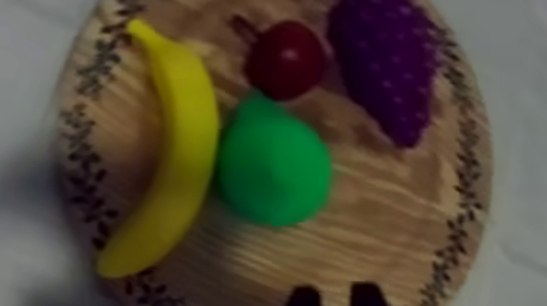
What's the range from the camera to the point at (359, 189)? 37.6 centimetres
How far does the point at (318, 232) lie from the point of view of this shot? 36.0 centimetres
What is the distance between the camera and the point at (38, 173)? 30.9 centimetres
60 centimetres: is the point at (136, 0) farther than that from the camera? nope
